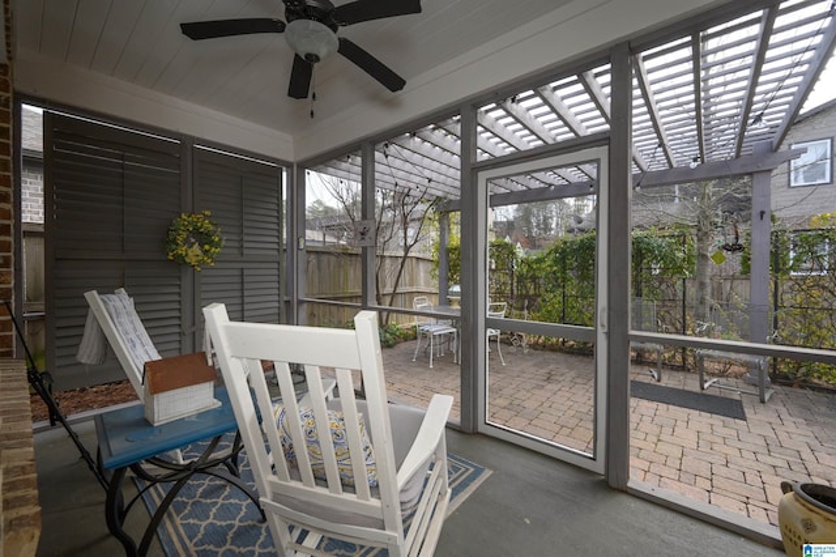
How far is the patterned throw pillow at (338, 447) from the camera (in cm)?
113.7
